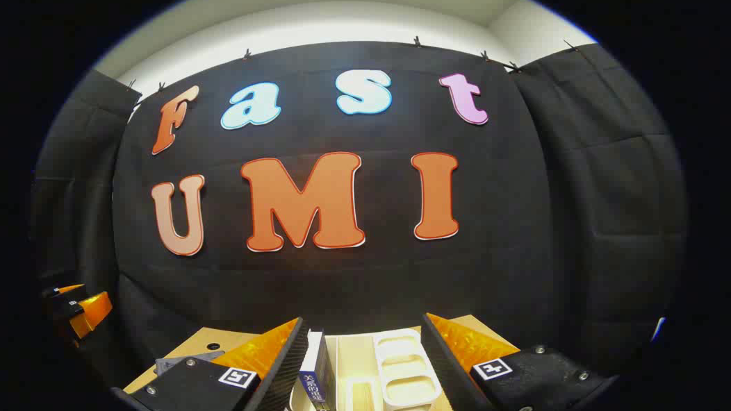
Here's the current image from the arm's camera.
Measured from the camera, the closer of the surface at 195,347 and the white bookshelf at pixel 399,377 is the white bookshelf at pixel 399,377.
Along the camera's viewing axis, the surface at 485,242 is 75.2 cm out.
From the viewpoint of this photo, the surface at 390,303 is 70.0 cm away.
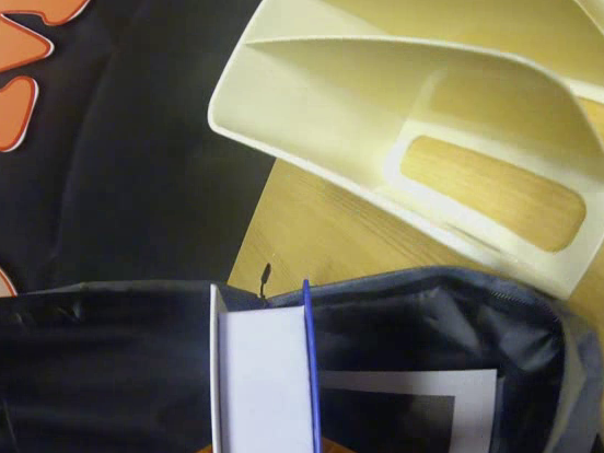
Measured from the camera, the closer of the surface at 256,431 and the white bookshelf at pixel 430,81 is the surface at 256,431.
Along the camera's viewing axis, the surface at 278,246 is 53.7 cm out.
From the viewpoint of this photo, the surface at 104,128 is 42.7 cm away.
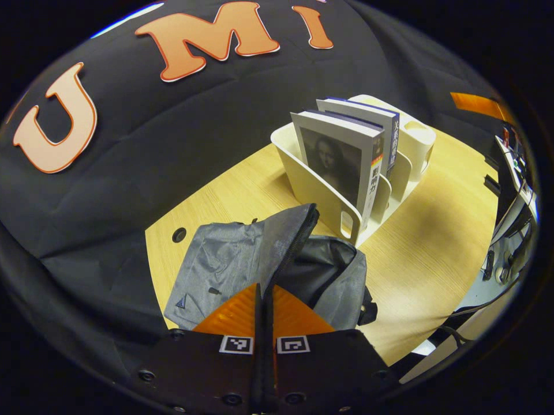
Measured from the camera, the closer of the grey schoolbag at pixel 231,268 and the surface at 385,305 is the surface at 385,305.
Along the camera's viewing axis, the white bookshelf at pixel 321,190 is 31.5 cm out.
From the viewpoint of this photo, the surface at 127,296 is 47.9 cm away.
